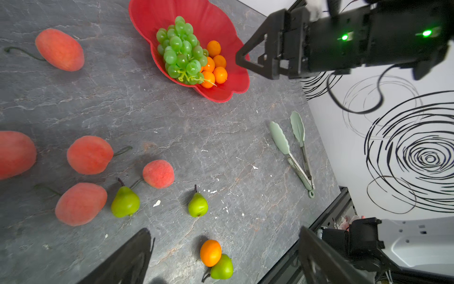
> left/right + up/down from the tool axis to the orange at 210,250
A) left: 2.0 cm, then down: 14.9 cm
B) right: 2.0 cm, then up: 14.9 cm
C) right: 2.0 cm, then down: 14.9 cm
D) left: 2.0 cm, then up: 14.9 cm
A
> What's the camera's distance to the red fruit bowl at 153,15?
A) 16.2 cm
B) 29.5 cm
B
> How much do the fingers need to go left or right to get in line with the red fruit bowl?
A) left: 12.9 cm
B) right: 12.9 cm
A
